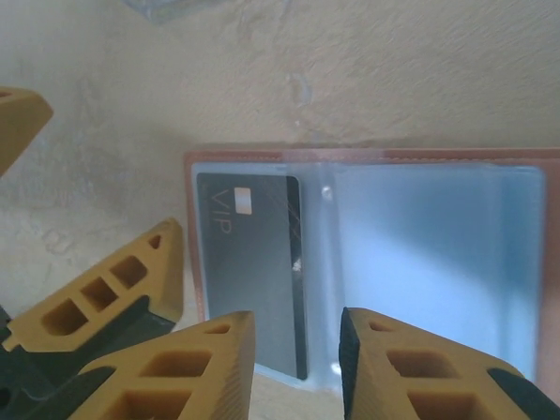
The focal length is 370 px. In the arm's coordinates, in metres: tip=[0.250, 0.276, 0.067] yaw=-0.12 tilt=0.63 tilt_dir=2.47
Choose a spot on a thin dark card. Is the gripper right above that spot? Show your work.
Thin dark card: at (250, 237)
Spot straight below the gripper: (371, 268)
Gap right in the picture ≈ -0.052 m
Gap up in the picture ≈ 0.006 m
Picture right, in the arm's axes = (cos(yaw), sin(yaw)) = (cos(-0.12), sin(-0.12)) = (0.993, -0.120)
Picture up, in the arm's axes = (-sin(yaw), cos(yaw)) = (0.120, 0.993)
Move = gap right · picture right + gap up · picture up = -0.052 · (0.993, -0.120) + 0.006 · (0.120, 0.993) = (-0.051, 0.012) m
Goal = tip + move = (0.250, 0.276) + (-0.051, 0.012) = (0.199, 0.288) m
Distance to move = √((-0.051)² + 0.012²) = 0.052 m
Lined up (within 0.02 m)? 0.052 ≥ 0.02, so no
